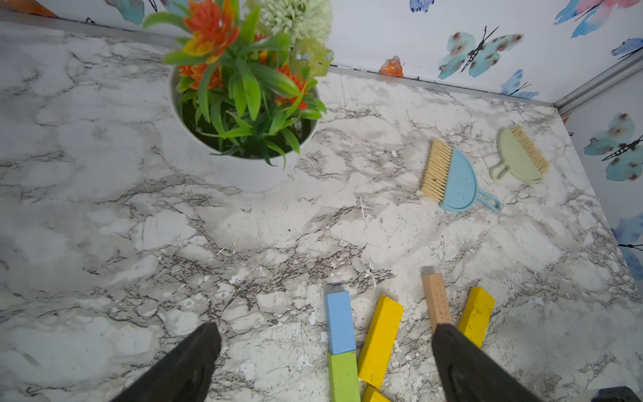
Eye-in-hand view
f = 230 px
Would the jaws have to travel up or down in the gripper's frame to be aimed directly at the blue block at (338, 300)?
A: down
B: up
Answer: A
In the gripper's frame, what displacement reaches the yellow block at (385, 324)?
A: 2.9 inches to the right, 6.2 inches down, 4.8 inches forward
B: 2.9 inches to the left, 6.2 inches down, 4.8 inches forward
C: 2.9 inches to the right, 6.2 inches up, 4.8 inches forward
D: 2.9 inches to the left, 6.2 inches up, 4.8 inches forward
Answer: A
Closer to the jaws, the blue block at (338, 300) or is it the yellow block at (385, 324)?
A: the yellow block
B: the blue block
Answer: B
